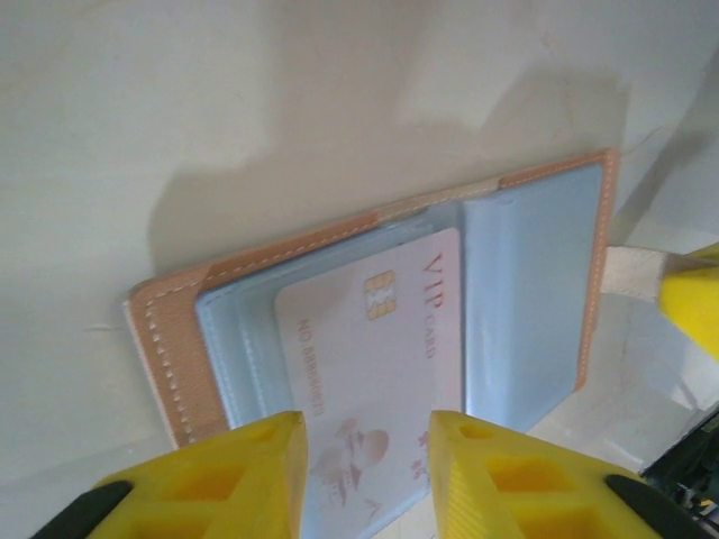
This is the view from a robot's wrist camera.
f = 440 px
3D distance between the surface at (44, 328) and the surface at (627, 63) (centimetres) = 19
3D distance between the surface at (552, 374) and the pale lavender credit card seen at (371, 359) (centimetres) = 9
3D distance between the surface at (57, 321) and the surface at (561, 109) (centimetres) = 15
